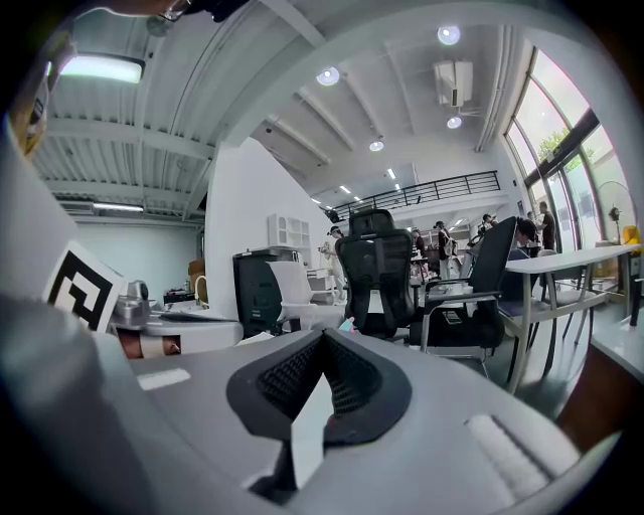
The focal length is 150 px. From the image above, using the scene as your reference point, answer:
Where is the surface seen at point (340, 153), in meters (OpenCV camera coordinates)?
(0.778, -4.571, 6.010)

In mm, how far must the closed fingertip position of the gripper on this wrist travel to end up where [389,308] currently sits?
938

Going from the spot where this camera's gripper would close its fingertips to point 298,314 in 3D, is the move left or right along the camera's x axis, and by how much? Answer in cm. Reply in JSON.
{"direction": "left", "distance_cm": 16.9}

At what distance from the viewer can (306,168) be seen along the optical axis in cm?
654.8

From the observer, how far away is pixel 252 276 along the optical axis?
136.4 centimetres

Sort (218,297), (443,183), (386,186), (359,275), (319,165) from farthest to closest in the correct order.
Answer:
(319,165), (386,186), (443,183), (218,297), (359,275)

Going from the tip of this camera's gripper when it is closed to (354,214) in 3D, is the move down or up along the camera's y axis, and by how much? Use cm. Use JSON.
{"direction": "up", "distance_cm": 32.2}

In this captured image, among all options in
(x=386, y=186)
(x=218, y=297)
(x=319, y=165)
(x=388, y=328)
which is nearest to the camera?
(x=388, y=328)

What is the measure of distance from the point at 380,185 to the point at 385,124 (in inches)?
95.13

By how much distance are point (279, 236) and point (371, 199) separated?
193.51 inches

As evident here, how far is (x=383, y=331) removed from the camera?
898mm

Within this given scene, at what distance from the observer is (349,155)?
5.677 metres

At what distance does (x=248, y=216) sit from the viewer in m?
2.425

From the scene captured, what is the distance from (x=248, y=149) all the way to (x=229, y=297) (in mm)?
2864

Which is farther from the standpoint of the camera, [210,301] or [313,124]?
[313,124]

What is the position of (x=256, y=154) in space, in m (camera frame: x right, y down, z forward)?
(-1.411, -2.128, 2.689)

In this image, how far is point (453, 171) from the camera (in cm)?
372.0

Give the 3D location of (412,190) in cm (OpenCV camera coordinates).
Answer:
(345.5, -252.7, 514.5)

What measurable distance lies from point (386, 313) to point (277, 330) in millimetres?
662

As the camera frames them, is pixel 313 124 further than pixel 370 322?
Yes

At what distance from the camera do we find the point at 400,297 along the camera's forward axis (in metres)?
0.919

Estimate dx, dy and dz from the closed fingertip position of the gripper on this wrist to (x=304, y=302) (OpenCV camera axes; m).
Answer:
(-0.159, 0.361, 1.193)

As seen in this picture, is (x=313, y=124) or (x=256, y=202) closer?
(x=256, y=202)

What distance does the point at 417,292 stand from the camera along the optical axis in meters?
1.045

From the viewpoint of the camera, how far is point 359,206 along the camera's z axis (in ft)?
20.749

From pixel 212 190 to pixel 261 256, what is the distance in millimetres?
864

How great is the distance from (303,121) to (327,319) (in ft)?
19.783
